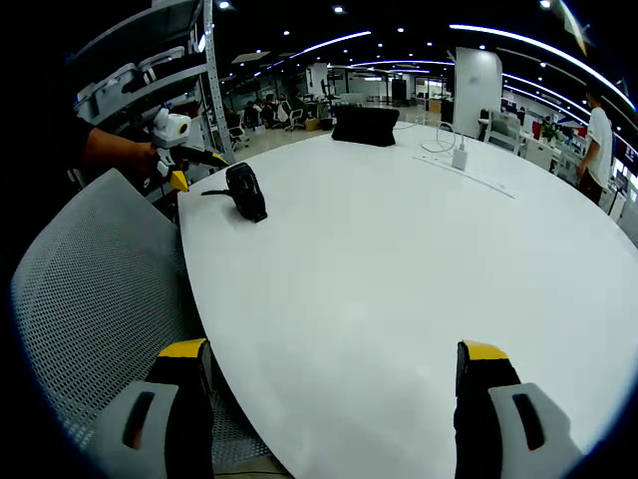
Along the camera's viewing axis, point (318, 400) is 5.3 inches out.
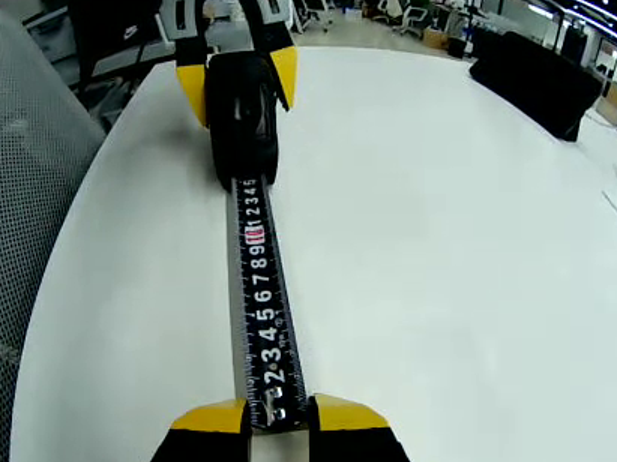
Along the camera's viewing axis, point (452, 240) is 7.8 inches out.
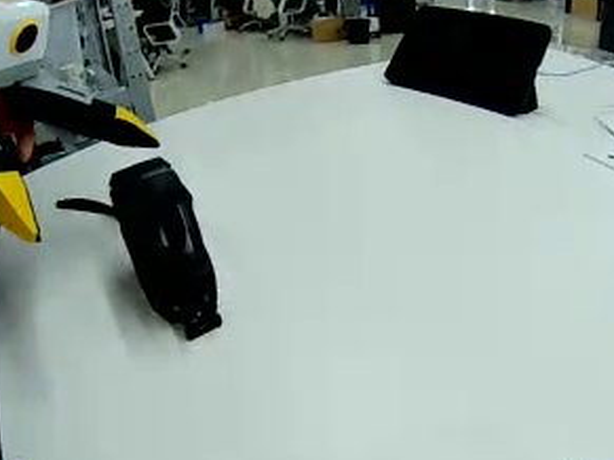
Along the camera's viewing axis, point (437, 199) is 14.5 inches out.
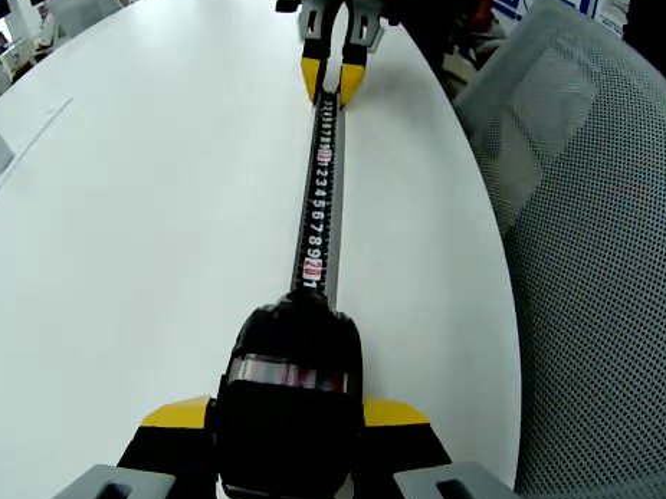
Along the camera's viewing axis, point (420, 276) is 7.8 inches out.
